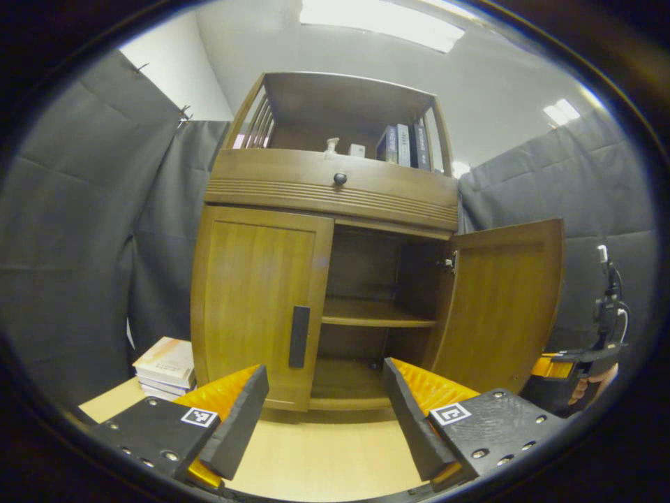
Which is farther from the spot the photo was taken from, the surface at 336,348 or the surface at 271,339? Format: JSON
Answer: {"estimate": "surface at 336,348"}
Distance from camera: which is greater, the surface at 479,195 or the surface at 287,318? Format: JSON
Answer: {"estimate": "surface at 479,195"}
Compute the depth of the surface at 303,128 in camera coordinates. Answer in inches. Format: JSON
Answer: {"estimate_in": 35.8}
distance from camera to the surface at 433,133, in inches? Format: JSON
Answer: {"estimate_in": 27.6}
